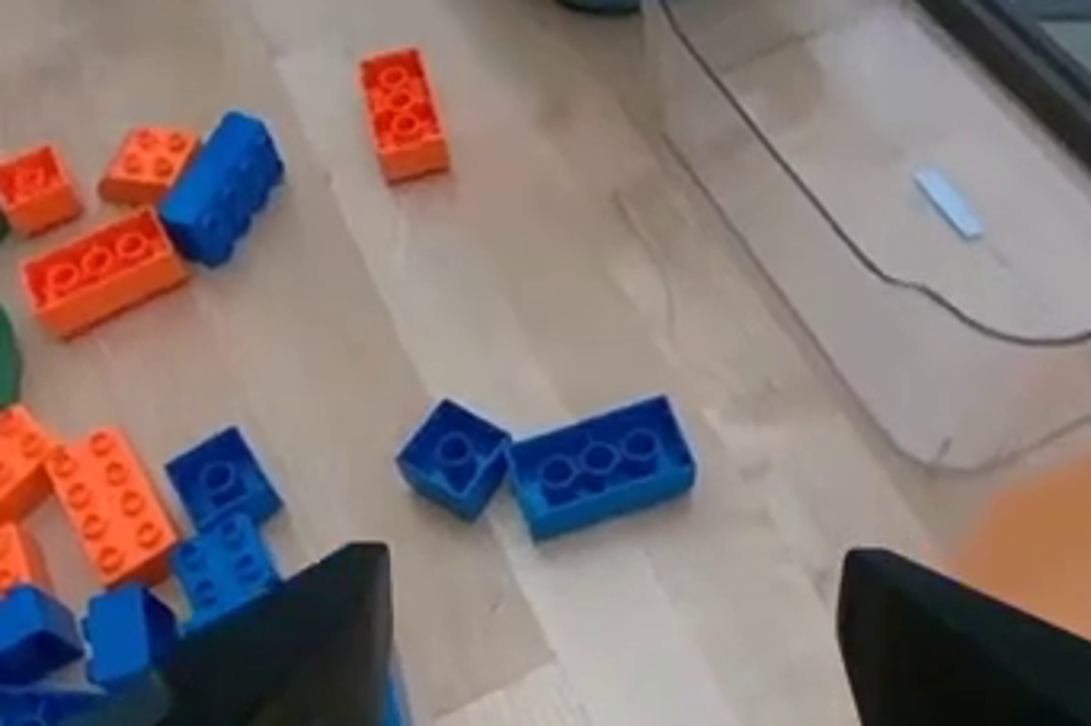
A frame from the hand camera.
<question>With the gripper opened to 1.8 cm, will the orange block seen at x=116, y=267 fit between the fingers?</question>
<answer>no</answer>
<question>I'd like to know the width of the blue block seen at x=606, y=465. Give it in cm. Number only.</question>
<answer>3.7</answer>
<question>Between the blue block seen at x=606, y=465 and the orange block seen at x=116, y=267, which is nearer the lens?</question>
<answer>blue block</answer>
